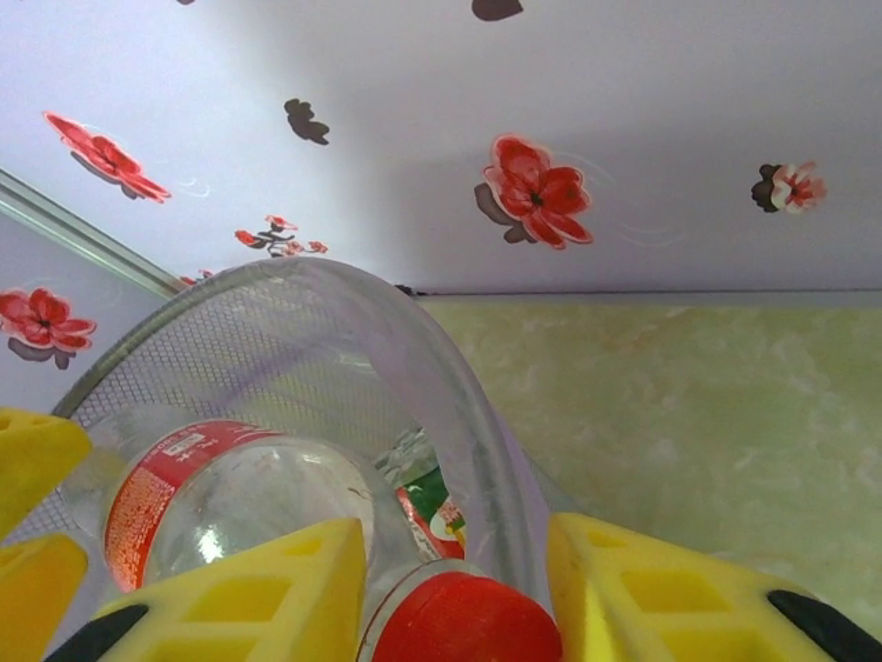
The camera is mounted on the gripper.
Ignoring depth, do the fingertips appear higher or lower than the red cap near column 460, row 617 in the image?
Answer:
In the image, the fingertips appear higher than the red cap near column 460, row 617.
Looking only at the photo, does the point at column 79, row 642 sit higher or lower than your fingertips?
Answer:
The point at column 79, row 642 is lower in the photo.
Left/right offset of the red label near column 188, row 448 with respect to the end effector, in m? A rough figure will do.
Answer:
Estimate: 0.07 metres to the left.
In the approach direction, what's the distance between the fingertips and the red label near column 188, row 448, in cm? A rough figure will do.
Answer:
Around 5 centimetres to go.
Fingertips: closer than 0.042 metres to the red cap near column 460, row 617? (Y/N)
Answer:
Y
